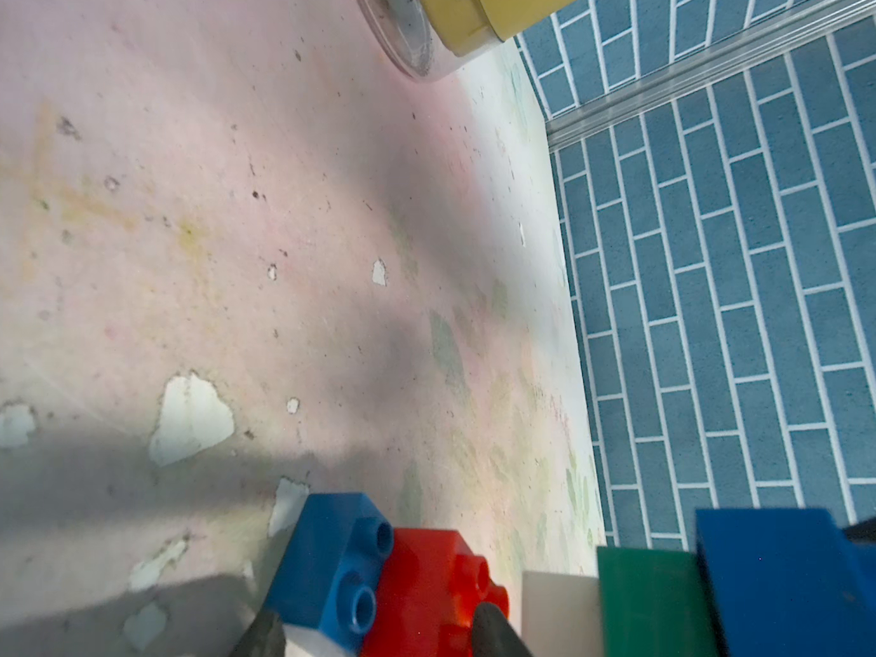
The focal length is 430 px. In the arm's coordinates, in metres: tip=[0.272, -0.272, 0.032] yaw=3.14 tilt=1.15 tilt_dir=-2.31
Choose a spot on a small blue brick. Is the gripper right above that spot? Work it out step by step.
Small blue brick: pixel (323, 586)
Where the gripper would land: (376, 611)
Gap right in the picture ≈ -0.009 m
Gap up in the picture ≈ 0.005 m
Picture right, in the arm's axes = (cos(yaw), sin(yaw)) = (cos(3.14), sin(3.14)) = (-1.000, 0.002)
Picture up, in the arm's axes = (-sin(yaw), cos(yaw)) = (-0.002, -1.000)
Move = gap right × picture right + gap up × picture up = -0.009 × (-1.000, 0.002) + 0.005 × (-0.002, -1.000) = (0.009, -0.005) m
New position = tip + move = (0.272, -0.272) + (0.009, -0.005) = (0.281, -0.277) m
Length of the move = √(0.009² + (-0.005)²) = 0.010 m
Lined up (within 0.02 m)? 0.010 < 0.02, so yes
